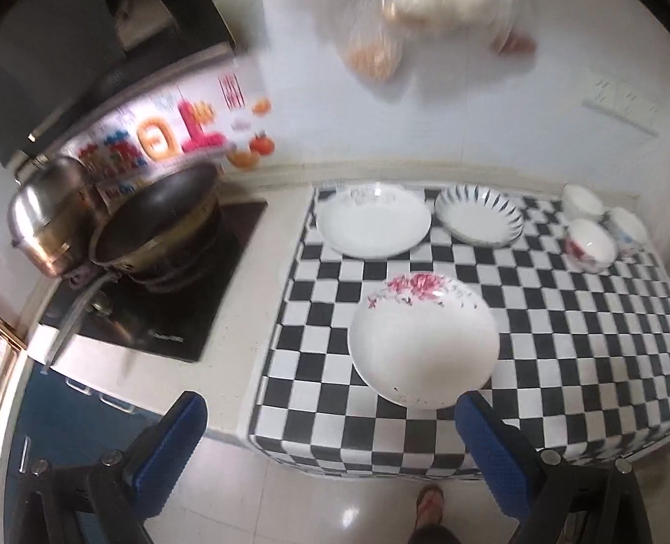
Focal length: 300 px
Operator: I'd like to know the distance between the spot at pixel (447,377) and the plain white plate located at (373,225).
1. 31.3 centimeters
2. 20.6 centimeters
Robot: 1. 31.3 centimeters
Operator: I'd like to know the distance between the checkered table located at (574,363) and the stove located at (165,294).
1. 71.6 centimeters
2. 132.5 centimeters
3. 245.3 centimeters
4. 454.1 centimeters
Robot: 1. 71.6 centimeters
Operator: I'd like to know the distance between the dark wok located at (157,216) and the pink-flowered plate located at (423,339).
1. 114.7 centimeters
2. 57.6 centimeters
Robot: 2. 57.6 centimeters
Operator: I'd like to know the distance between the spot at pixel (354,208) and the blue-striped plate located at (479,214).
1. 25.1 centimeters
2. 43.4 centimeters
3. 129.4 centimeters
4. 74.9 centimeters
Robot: 1. 25.1 centimeters
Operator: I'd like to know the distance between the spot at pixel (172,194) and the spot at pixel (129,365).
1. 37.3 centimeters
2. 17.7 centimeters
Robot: 1. 37.3 centimeters
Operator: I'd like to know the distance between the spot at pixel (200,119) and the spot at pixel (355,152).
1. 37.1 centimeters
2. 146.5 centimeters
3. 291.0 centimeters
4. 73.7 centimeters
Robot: 1. 37.1 centimeters
